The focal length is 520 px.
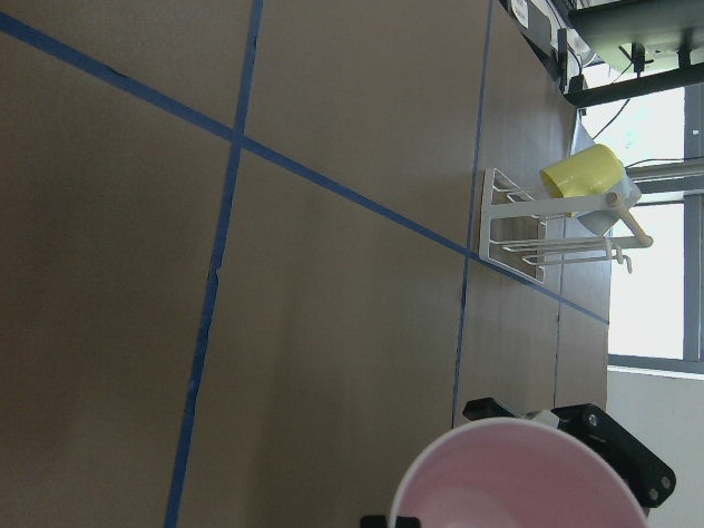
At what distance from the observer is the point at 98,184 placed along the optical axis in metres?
0.31

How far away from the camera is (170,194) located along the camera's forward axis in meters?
0.35

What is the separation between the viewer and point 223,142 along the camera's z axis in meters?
0.39

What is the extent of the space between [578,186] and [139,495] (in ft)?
1.96

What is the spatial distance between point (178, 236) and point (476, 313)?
46.7 centimetres

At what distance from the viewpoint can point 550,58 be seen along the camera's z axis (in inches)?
43.85

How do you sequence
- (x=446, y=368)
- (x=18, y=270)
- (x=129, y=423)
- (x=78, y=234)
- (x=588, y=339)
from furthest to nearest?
(x=588, y=339) → (x=446, y=368) → (x=129, y=423) → (x=78, y=234) → (x=18, y=270)

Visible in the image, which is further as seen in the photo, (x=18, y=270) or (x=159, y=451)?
(x=159, y=451)

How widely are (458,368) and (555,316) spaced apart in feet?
1.29

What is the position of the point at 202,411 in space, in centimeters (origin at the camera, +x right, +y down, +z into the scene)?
(-10.6, 10.5, 36.7)

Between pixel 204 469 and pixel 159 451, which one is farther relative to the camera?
pixel 204 469

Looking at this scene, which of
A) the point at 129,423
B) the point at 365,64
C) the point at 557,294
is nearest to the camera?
the point at 129,423

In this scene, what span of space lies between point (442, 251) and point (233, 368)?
0.34m

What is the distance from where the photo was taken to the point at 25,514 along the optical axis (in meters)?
0.28

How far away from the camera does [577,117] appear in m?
1.11

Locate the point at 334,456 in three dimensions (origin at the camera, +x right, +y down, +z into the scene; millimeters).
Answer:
(-16, 178, 478)

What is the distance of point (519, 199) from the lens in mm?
831

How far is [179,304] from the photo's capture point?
35.5 cm

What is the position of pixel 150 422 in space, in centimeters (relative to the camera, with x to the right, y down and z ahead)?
(-13.1, 10.3, 33.7)

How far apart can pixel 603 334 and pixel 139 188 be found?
1.21 m

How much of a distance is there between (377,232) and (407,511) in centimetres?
32.4

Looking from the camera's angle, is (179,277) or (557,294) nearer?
(179,277)

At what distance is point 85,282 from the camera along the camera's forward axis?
0.31 metres
